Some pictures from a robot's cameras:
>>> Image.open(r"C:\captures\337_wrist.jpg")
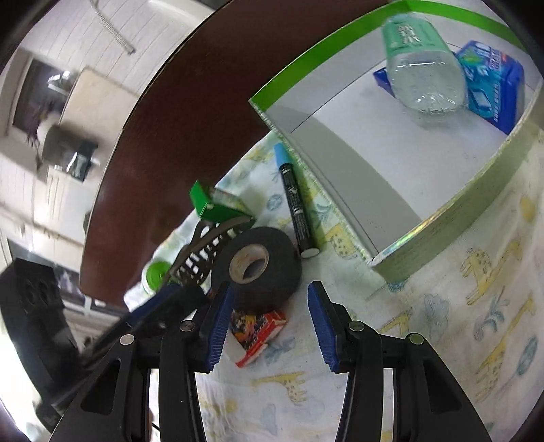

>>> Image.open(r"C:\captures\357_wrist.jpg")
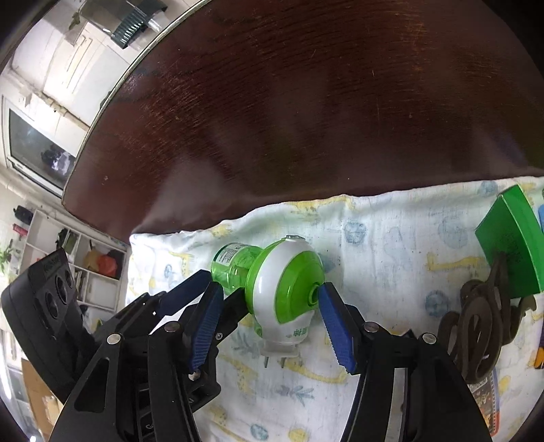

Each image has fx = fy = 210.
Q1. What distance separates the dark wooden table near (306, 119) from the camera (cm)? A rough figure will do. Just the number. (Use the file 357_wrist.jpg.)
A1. 9

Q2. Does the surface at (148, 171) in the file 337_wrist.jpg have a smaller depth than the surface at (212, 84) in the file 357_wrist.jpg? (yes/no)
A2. No

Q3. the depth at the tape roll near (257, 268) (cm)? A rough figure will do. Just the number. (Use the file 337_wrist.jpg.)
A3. 16

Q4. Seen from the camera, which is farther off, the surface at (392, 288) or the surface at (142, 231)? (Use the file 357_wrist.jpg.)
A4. surface at (142, 231)

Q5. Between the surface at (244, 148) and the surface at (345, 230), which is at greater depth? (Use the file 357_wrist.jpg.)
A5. surface at (345, 230)

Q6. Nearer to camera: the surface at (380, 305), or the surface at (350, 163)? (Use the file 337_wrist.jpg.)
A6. surface at (380, 305)

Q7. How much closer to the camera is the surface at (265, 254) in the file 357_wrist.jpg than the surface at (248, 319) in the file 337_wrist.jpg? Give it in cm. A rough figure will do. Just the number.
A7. 3

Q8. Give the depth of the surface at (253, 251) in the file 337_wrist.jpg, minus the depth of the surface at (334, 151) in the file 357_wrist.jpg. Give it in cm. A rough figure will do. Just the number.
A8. 5

